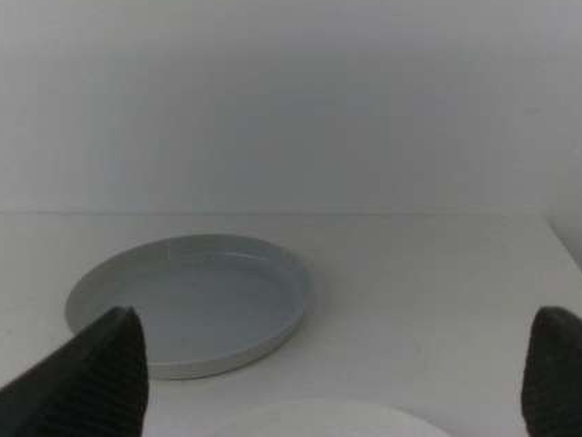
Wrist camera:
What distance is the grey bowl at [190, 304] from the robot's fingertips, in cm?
~40.2 cm
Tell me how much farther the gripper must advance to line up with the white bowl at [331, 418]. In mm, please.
~201 mm
